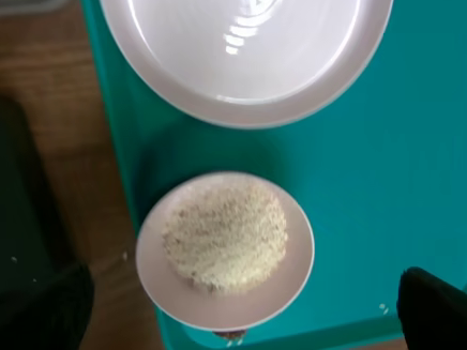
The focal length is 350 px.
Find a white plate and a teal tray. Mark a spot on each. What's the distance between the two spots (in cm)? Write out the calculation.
White plate: at (247, 39), depth ≈ 23.9 cm
Teal tray: at (390, 164), depth ≈ 28.4 cm
Offset across the image ≈ 14.5 cm
Depth offset = 28.4 − 23.9 = 4.5 cm
Straight-line distance = √(offset across the image² + depth offset²) = √(14.5² + 4.5²) = 15.2 cm
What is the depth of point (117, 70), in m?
0.23
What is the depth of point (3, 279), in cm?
26.6
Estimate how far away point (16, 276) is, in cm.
26.6
